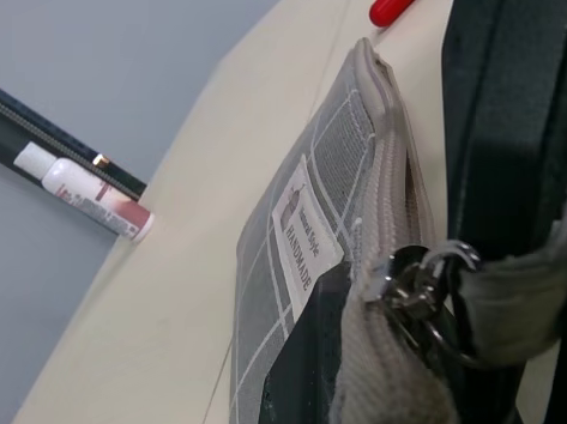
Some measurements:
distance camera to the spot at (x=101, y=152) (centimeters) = 87
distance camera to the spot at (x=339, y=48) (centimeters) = 37
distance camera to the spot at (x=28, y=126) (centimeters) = 80
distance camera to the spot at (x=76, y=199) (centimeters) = 49
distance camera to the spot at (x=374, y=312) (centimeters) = 6
